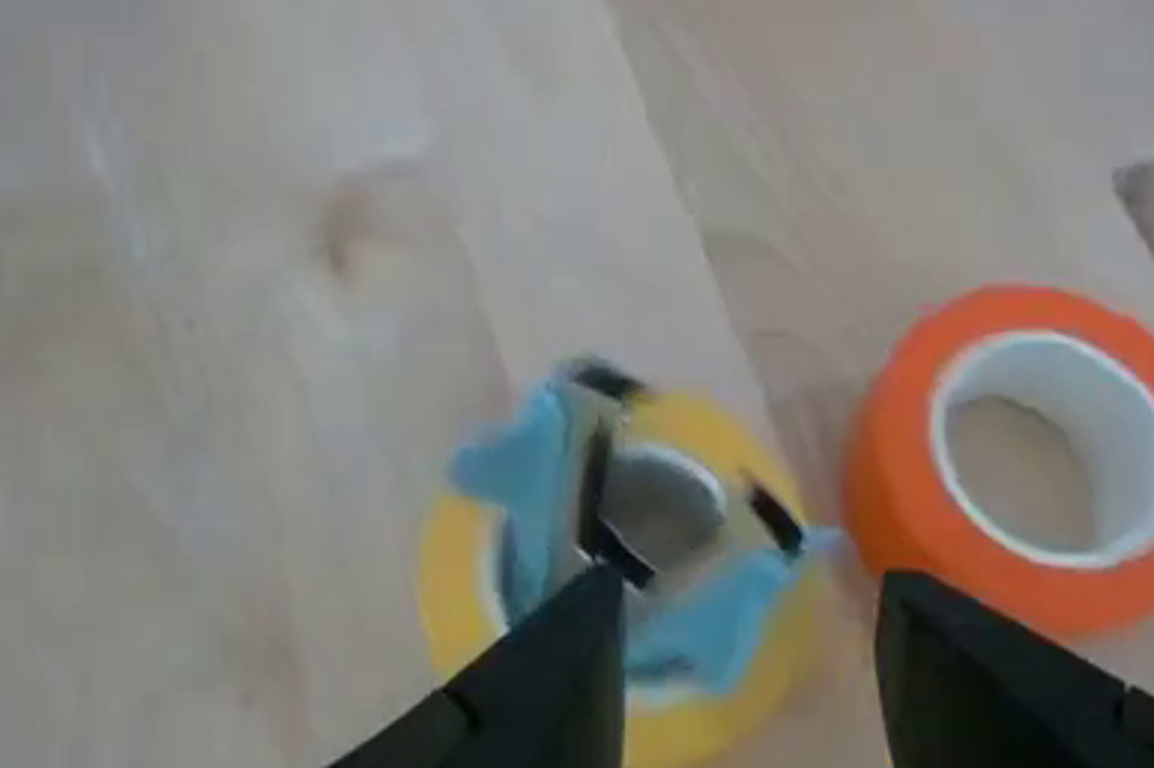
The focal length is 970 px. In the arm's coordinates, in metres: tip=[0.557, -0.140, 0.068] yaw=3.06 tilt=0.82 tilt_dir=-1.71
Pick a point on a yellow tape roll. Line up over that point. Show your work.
Yellow tape roll: pixel (683, 721)
Where the gripper would land: (716, 653)
Gap right in the image ~ -0.003 m
Gap up in the image ~ -0.006 m
Image right, in the arm's axes = (cos(yaw), sin(yaw)) = (cos(3.06), sin(3.06)) = (-0.997, 0.082)
Image up, in the arm's axes = (-sin(yaw), cos(yaw)) = (-0.082, -0.997)
Move = gap right * image right + gap up * image up = -0.003 * (-0.997, 0.082) + (-0.006) * (-0.082, -0.997) = (0.003, 0.006) m
Target = tip + move = (0.557, -0.140) + (0.003, 0.006) = (0.560, -0.134) m
Length of the move = sqrt(0.003**2 + 0.006**2) = 0.007 m
Lined up before moving (within 0.02 m)? 0.007 < 0.02, so yes
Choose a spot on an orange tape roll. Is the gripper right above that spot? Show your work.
Orange tape roll: pixel (1026, 345)
Where the gripper would land: (716, 653)
Gap right in the image ~ 0.058 m
Gap up in the image ~ 0.058 m
Image right, in the arm's axes = (cos(yaw), sin(yaw)) = (cos(3.06), sin(3.06)) = (-0.997, 0.082)
Image up, in the arm's axes = (-sin(yaw), cos(yaw)) = (-0.082, -0.997)
Move = gap right * image right + gap up * image up = 0.058 * (-0.997, 0.082) + 0.058 * (-0.082, -0.997) = (-0.063, -0.053) m
Target = tip + move = (0.557, -0.140) + (-0.063, -0.053) = (0.494, -0.193) m
Length of the move = sqrt((-0.063)**2 + (-0.053)**2) = 0.082 m
Lined up (within 0.02 m)? 0.082 >= 0.02, so no
